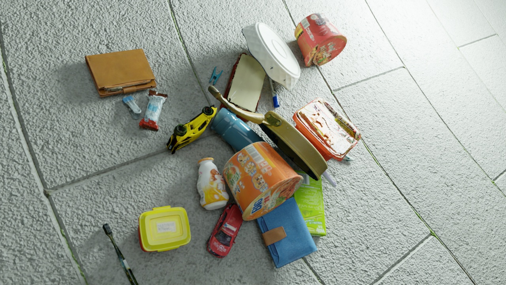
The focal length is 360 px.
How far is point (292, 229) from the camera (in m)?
0.795
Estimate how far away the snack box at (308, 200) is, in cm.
89.2
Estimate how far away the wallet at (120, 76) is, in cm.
82.3
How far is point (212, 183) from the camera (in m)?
0.755
